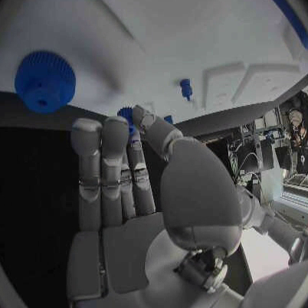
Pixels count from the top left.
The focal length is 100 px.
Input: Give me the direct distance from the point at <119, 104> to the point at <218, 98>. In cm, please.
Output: The real-world distance between the point at <119, 104> and the point at <218, 98> is approximately 16.5 cm.
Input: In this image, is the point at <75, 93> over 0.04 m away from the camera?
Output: Yep
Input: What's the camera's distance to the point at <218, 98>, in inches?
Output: The point at <218, 98> sits 5.9 in from the camera.
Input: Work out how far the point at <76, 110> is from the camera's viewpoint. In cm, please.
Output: Along the camera's viewing axis, the point at <76, 110> is 12.7 cm out.
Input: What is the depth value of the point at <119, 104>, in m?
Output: The point at <119, 104> lies at roughly 0.143 m from the camera.
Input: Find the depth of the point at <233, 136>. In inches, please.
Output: From the lens, the point at <233, 136> is about 48.1 in away.
